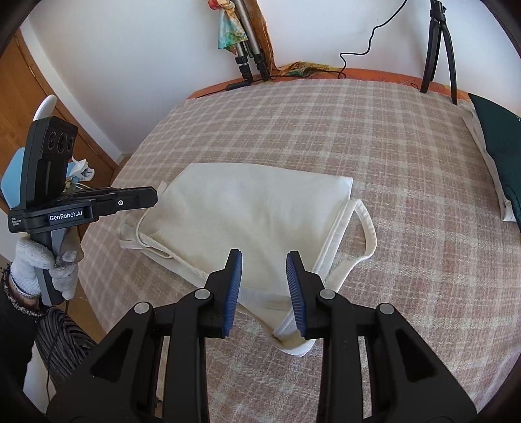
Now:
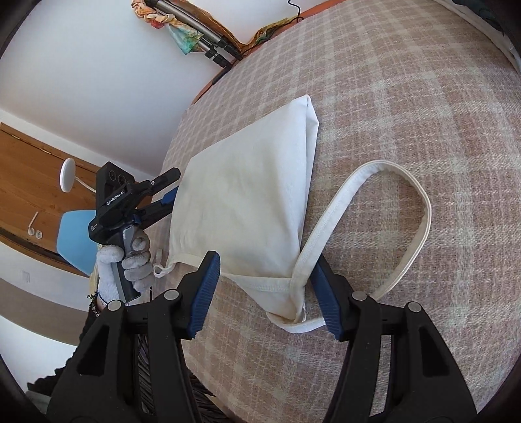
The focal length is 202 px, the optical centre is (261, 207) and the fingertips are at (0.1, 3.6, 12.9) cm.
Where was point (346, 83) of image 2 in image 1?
[377, 175]
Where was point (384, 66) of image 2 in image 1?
[411, 176]
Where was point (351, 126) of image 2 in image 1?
[374, 220]
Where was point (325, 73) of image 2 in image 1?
[360, 154]
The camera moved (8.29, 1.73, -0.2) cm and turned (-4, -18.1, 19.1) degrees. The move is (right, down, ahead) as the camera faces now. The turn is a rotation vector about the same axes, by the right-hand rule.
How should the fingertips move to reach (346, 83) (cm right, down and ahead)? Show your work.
In image 1: (377, 175)
Lens distortion: large, but it mostly cancels out here
Corrected for the turn = (377, 175) rotated by (4, 18.1, -19.1) degrees = (461, 89)
Disparity in x = 461 − 346 = 115 px
Pixels from centre = 461 − 261 = 200 px
Depth = (focal length × move right − pixels from centre × move ahead) ÷ disparity = (202 × 8.29 − 200 × (-0.2)) ÷ 115 = (1674.58 − (-40)) ÷ 115 = 1714.58 ÷ 115 = 14.9 cm
Right of the camera ≈ 7.8 cm
Down from the camera ≈ -11.5 cm
Offset = (right, down, depth) − fingertips = (7.8, -11.5, 14.9) − (0.1, 3.6, 12.9) = (7.7, -15.1, 2.0) cm
Is that point where the fingertips would close? no
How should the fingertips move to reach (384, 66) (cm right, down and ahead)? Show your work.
In image 1: (411, 176)
Lens distortion: large, but it mostly cancels out here
Corrected for the turn = (411, 176) rotated by (4, 18.1, -19.1) degrees = (519, 67)
Disparity in x = 519 − 384 = 135 px
Pixels from centre = 519 − 261 = 258 px
Depth = (focal length × move right − pixels from centre × move ahead) ÷ disparity = (202 × 8.29 − 258 × (-0.2)) ÷ 135 = (1674.58 − (-51.6)) ÷ 135 = 1726.18 ÷ 135 = 12.8 cm
Right of the camera ≈ 11.5 cm
Down from the camera ≈ -13.2 cm
Offset = (right, down, depth) − fingertips = (11.5, -13.2, 12.8) − (0.1, 3.6, 12.9) = (11.4, -16.8, -0.1) cm
Is that point where the fingertips would close? no
